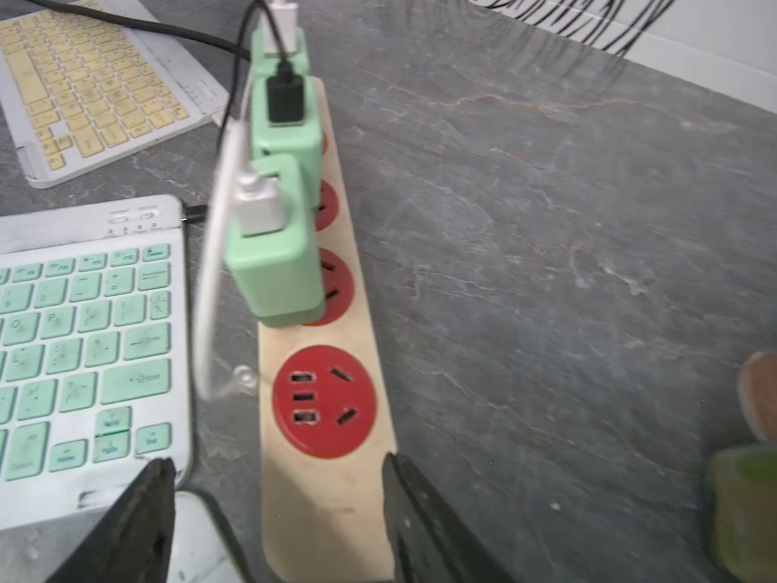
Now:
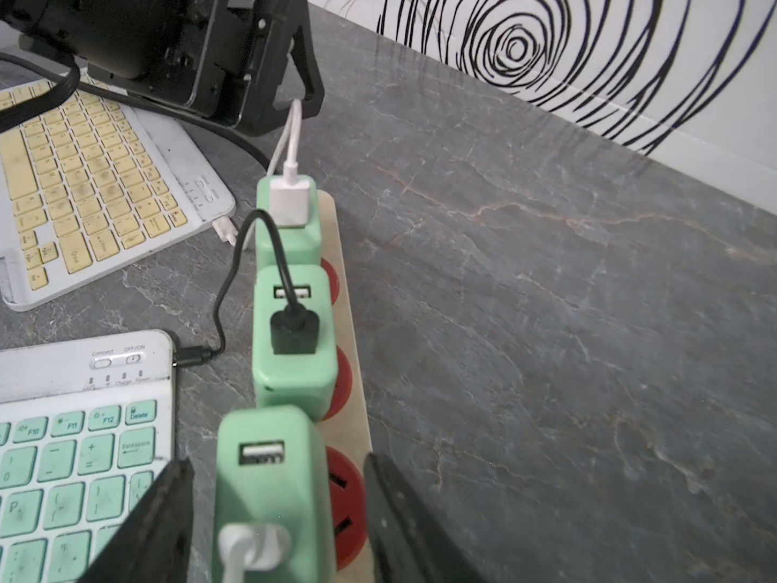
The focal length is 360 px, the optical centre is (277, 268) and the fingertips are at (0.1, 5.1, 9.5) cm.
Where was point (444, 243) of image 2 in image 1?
[425, 127]
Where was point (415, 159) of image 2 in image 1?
[399, 64]
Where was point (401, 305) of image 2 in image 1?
[385, 174]
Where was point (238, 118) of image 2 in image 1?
out of view
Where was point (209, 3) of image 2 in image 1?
out of view
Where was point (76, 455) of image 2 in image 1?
[102, 282]
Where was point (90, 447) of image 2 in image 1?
[113, 276]
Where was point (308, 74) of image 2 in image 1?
out of view
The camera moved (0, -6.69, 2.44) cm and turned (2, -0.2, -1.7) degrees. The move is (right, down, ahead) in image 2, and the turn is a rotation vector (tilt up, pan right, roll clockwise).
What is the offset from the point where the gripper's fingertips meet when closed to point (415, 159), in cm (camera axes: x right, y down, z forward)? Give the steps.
Same point in image 1: (399, 64)
Lens distortion: small, but non-square pixels can throw off triangulation
Estimated depth ≈ 28.5 cm
Right of the camera ≈ 10.9 cm
Down from the camera ≈ -8.0 cm
Offset = (right, down, depth) - fingertips = (10.9, -8.0, 28.5) - (0.1, 5.1, 9.5) = (10.8, -13.1, 19.0) cm
Would the fingertips close on that exact spot? no
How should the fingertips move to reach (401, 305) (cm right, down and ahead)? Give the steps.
Same point in image 1: (385, 174)
Lens distortion: small, but non-square pixels can throw off triangulation
Estimated depth ≈ 20.9 cm
Right of the camera = (x - centre x) × depth / focal length = (401 - 277) × 20.9 / 360 = 7.2 cm
Down from the camera = (y - centre y) × depth / focal length = (305 - 268) × 20.9 / 360 = 2.1 cm
Offset = (right, down, depth) - fingertips = (7.2, 2.1, 20.9) - (0.1, 5.1, 9.5) = (7.1, -3.0, 11.4) cm
Would the fingertips close on that exact spot? no
